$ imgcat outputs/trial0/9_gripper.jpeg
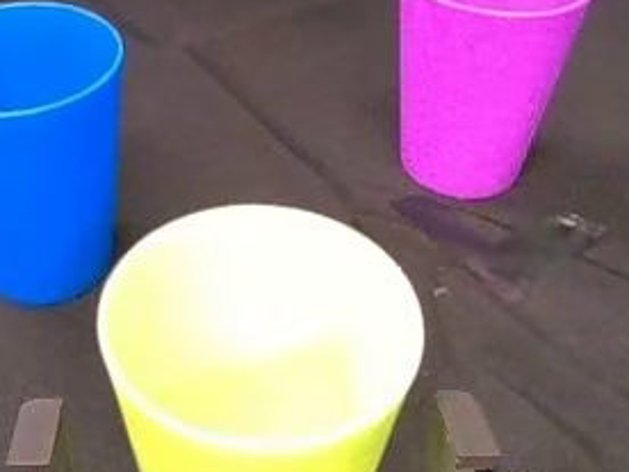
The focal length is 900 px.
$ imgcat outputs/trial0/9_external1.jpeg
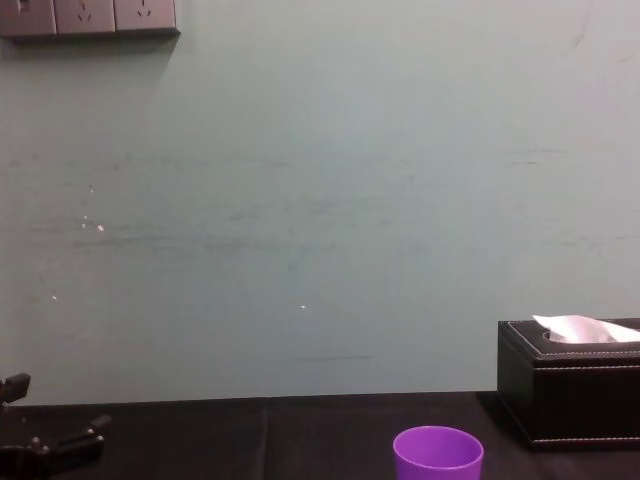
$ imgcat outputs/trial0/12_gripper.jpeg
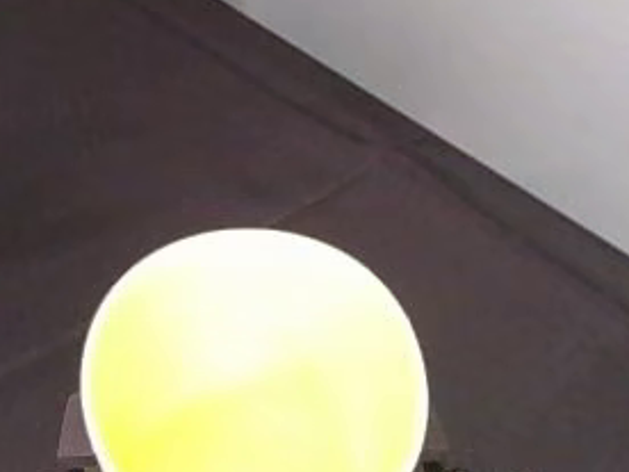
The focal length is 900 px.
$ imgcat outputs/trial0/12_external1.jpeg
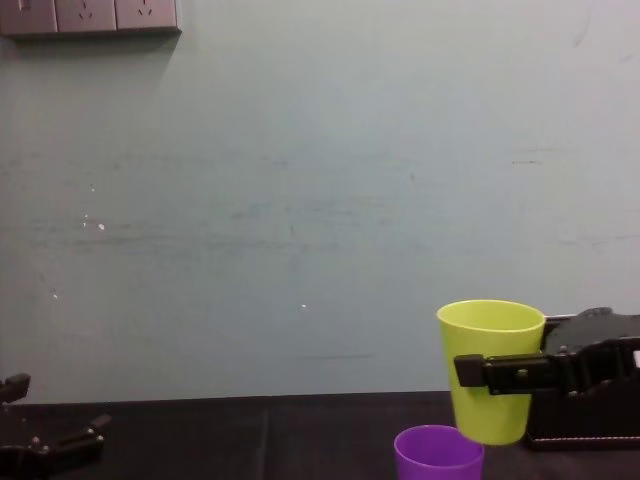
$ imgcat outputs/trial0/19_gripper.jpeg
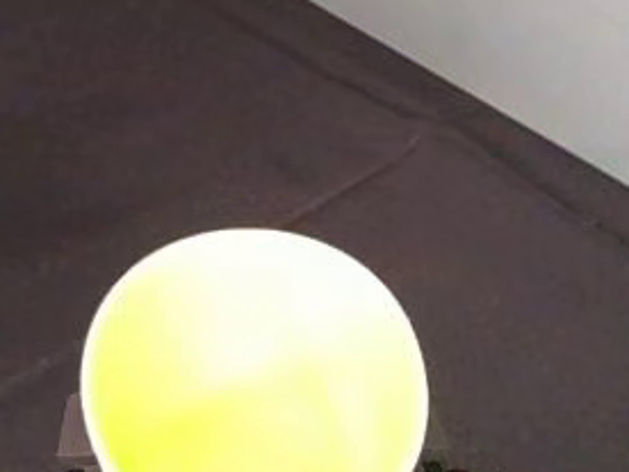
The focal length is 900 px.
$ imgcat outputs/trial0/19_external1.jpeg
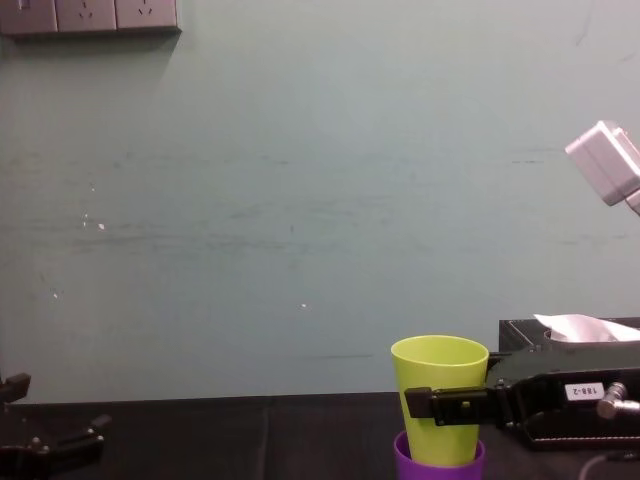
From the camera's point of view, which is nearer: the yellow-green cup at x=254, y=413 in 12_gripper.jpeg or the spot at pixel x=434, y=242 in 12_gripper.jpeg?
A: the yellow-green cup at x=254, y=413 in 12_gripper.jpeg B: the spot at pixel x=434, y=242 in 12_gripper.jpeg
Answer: A
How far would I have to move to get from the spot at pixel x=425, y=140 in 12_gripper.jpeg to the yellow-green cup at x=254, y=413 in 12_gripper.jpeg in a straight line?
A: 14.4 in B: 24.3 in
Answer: A
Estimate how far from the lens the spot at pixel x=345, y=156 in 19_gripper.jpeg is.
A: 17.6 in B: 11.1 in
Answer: A
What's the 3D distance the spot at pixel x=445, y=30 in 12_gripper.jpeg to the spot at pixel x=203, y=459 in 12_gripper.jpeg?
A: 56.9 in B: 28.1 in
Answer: B
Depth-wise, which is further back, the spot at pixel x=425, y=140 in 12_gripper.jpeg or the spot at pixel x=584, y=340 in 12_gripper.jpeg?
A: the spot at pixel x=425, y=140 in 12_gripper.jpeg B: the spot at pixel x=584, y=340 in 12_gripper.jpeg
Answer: A
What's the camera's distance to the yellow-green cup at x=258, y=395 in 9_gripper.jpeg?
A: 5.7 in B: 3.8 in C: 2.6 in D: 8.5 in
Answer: D
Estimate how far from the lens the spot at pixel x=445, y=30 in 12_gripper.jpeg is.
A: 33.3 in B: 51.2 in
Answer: A
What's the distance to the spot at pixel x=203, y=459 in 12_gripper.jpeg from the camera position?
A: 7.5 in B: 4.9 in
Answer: A
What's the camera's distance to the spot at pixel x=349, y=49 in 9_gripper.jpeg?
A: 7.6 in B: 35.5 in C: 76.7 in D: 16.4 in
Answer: D
